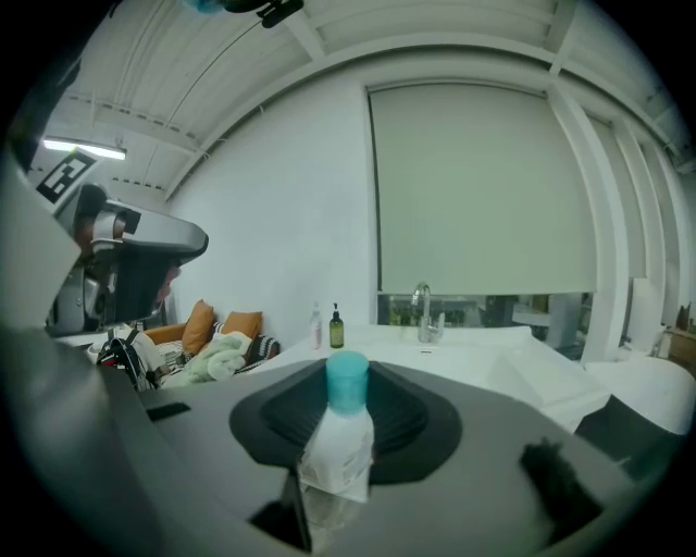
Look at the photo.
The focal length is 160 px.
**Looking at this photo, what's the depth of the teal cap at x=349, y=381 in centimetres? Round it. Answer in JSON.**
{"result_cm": 9}

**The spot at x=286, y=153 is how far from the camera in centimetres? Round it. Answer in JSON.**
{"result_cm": 92}

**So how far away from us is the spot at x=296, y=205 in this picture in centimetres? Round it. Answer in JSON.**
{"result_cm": 90}

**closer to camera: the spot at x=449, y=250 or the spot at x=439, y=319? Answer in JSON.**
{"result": "spot at x=439, y=319"}

